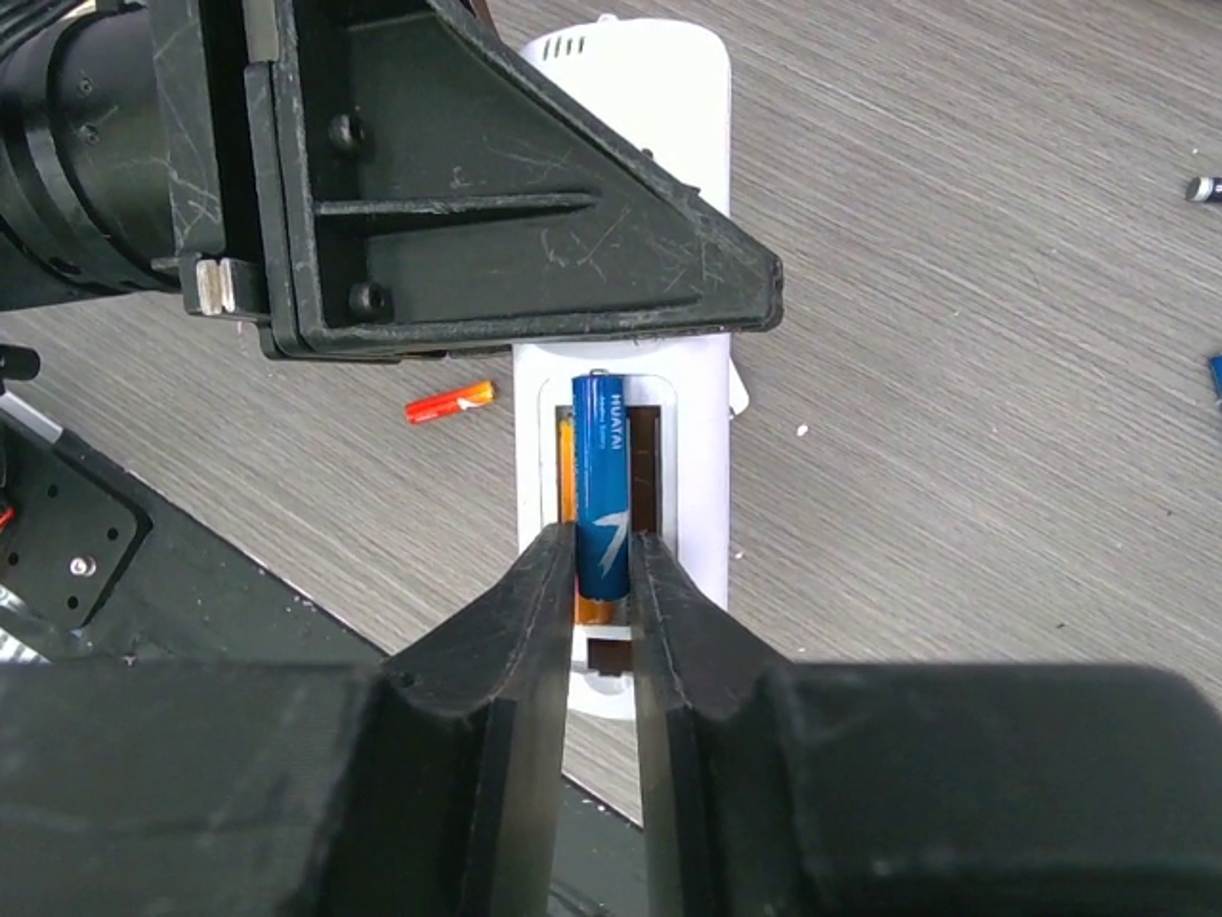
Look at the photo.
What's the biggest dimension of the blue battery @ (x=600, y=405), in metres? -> 0.043 m
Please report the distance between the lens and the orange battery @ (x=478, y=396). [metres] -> 0.341 m
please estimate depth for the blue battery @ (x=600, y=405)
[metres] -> 0.140 m
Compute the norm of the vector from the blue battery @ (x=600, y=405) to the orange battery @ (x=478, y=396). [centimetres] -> 21.0 cm
